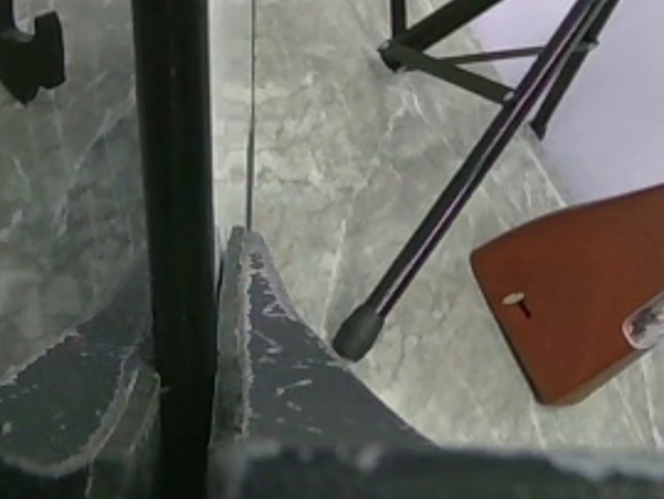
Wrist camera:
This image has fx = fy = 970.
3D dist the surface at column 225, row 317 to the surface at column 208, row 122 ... 3 cm
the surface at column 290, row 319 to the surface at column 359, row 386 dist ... 2 cm
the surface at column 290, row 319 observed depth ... 11 cm
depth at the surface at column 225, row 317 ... 10 cm
